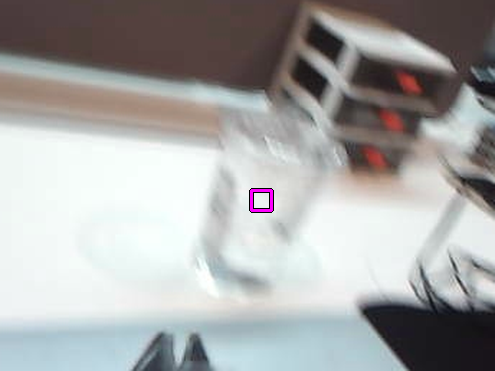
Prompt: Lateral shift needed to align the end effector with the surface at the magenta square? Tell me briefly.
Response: It comes to 2 centimetres right.

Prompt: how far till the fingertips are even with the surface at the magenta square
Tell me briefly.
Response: Roughly 28 centimetres.

